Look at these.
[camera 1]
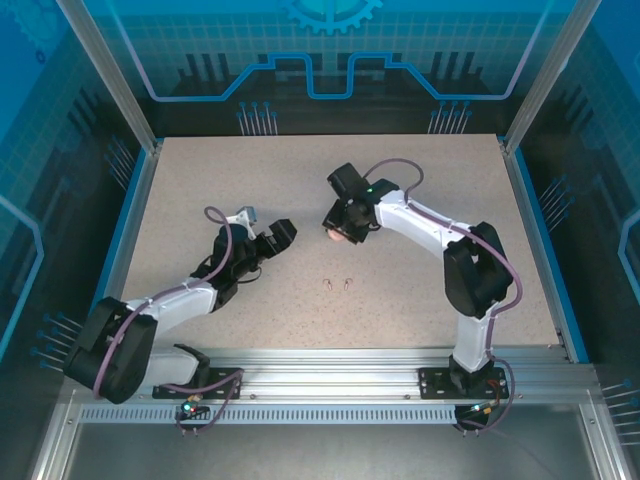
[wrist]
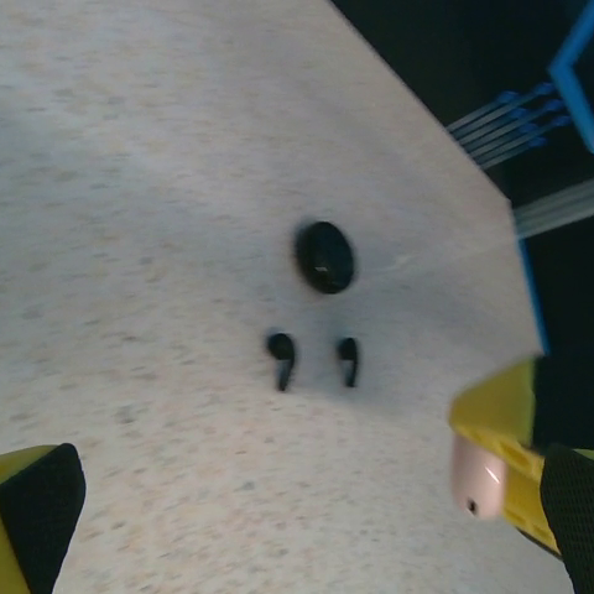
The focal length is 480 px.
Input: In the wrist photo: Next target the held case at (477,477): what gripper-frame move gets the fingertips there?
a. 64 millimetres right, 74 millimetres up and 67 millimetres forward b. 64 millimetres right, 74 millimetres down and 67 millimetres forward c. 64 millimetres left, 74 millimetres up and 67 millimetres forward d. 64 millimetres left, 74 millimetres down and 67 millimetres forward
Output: b.
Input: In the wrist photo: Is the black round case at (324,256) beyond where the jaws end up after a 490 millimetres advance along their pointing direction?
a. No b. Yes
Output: a.
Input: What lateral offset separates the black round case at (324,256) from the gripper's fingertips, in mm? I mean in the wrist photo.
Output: 7 millimetres right
